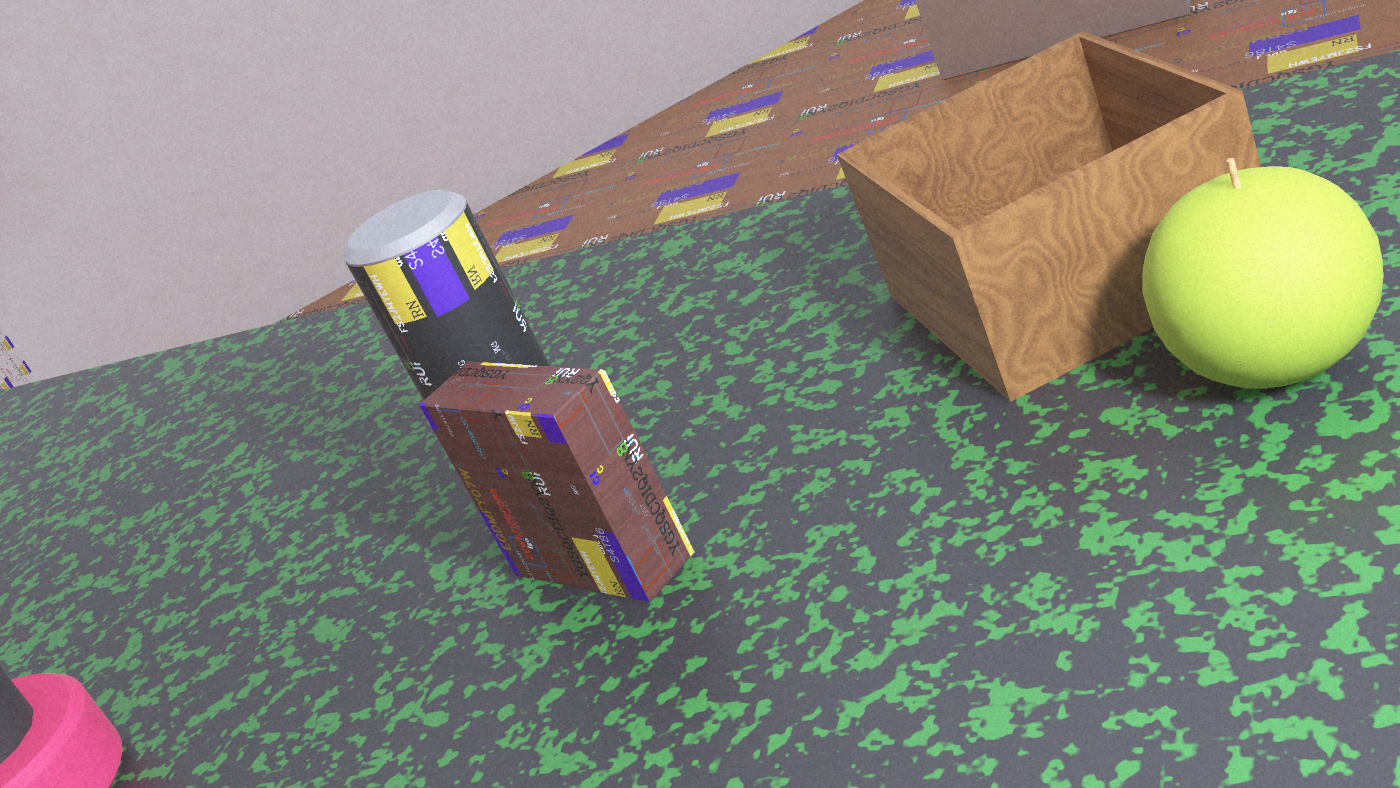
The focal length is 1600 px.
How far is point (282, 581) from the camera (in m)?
0.710
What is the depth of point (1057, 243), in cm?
58.3
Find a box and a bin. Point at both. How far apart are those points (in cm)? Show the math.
Box: pixel (559, 476), depth ≈ 56.8 cm
Bin: pixel (1060, 238), depth ≈ 58.3 cm
Offset in the image plane ≈ 20.0 cm
Depth offset = 58.3 − 56.8 = 1.5 cm
Straight-line distance = √(offset in the image plane² + depth offset²) = √(20.0² + 1.5²) = 20.1 cm
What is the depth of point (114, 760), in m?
0.624
